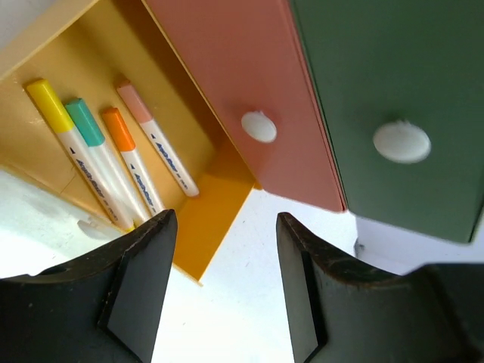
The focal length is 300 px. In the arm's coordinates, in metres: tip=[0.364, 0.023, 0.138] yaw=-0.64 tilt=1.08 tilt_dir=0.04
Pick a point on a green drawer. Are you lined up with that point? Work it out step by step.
Green drawer: pixel (389, 60)
Where the gripper would land if it went straight down: (103, 182)
Error right in the image ~ 0.010 m
Error up in the image ~ 0.071 m
Image right, in the arm's axes = (cos(yaw), sin(yaw)) = (cos(-0.64), sin(-0.64)) = (0.802, -0.597)
Image up, in the arm's axes = (-sin(yaw), cos(yaw)) = (0.597, 0.802)
Move = error right * image right + error up * image up = 0.010 * (0.802, -0.597) + 0.071 * (0.597, 0.802) = (0.050, 0.051) m
New position = tip + move = (0.364, 0.023) + (0.050, 0.051) = (0.414, 0.074) m
Distance to move = sqrt(0.050**2 + 0.051**2) = 0.071 m
Lined up (within 0.02 m)? 0.071 >= 0.02, so no
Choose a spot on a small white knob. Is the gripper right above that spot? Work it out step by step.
Small white knob: pixel (258, 125)
Where the gripper would land if it went straight down: (103, 182)
Error right in the image ~ 0.033 m
Error up in the image ~ 0.043 m
Image right, in the arm's axes = (cos(yaw), sin(yaw)) = (cos(-0.64), sin(-0.64)) = (0.802, -0.597)
Image up, in the arm's axes = (-sin(yaw), cos(yaw)) = (0.597, 0.802)
Move = error right * image right + error up * image up = 0.033 * (0.802, -0.597) + 0.043 * (0.597, 0.802) = (0.052, 0.015) m
New position = tip + move = (0.364, 0.023) + (0.052, 0.015) = (0.416, 0.038) m
Distance to move = sqrt(0.052**2 + 0.015**2) = 0.054 m
Lined up (within 0.02 m)? 0.054 >= 0.02, so no
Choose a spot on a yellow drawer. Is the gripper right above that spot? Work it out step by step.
Yellow drawer: pixel (85, 44)
Where the gripper would land if it went straight down: (103, 182)
Error right in the image ~ 0.002 m
Error up in the image ~ 0.090 m
Image right, in the arm's axes = (cos(yaw), sin(yaw)) = (cos(-0.64), sin(-0.64)) = (0.802, -0.597)
Image up, in the arm's axes = (-sin(yaw), cos(yaw)) = (0.597, 0.802)
Move = error right * image right + error up * image up = 0.002 * (0.802, -0.597) + 0.090 * (0.597, 0.802) = (0.055, 0.071) m
New position = tip + move = (0.364, 0.023) + (0.055, 0.071) = (0.419, 0.094) m
Distance to move = sqrt(0.055**2 + 0.071**2) = 0.090 m
Lined up (within 0.02 m)? 0.090 >= 0.02, so no
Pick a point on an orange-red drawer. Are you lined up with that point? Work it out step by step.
Orange-red drawer: pixel (237, 47)
Where the gripper would land if it went straight down: (103, 182)
Error right in the image ~ 0.008 m
Error up in the image ~ 0.080 m
Image right, in the arm's axes = (cos(yaw), sin(yaw)) = (cos(-0.64), sin(-0.64)) = (0.802, -0.597)
Image up, in the arm's axes = (-sin(yaw), cos(yaw)) = (0.597, 0.802)
Move = error right * image right + error up * image up = 0.008 * (0.802, -0.597) + 0.080 * (0.597, 0.802) = (0.054, 0.059) m
New position = tip + move = (0.364, 0.023) + (0.054, 0.059) = (0.418, 0.082) m
Distance to move = sqrt(0.054**2 + 0.059**2) = 0.080 m
Lined up (within 0.02 m)? 0.080 >= 0.02, so no
